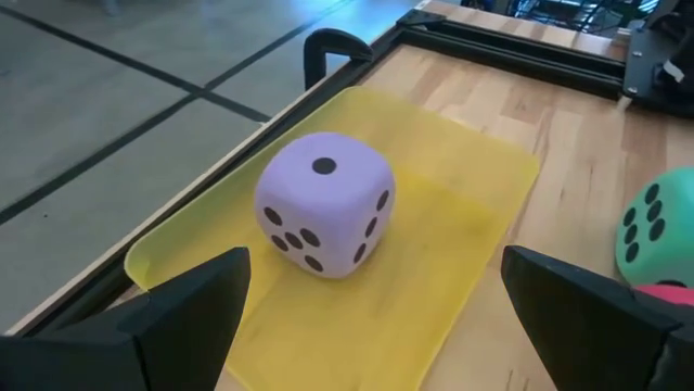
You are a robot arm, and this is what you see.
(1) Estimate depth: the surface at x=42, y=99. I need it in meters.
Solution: 1.973 m
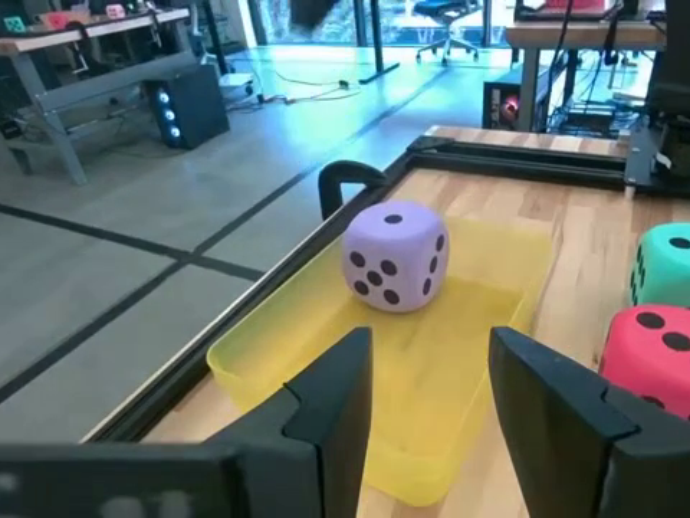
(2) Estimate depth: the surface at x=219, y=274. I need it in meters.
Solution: 2.137 m
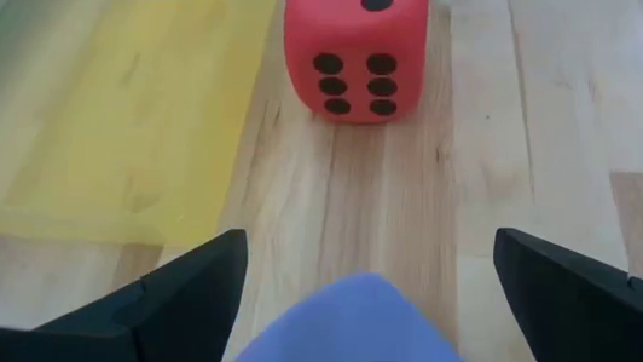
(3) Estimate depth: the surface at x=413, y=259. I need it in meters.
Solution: 0.217 m
